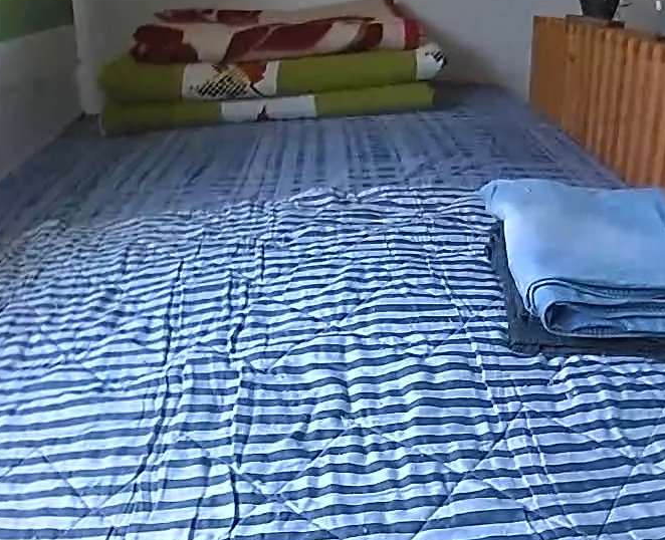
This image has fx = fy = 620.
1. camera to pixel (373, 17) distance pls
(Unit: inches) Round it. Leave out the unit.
63
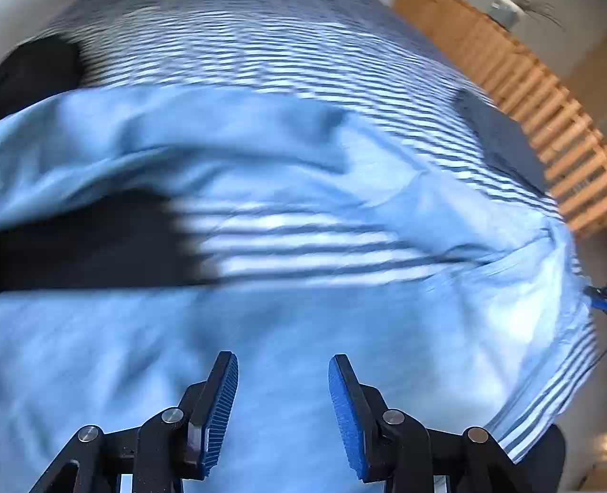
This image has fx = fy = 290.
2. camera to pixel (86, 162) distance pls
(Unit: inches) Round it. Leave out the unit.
11
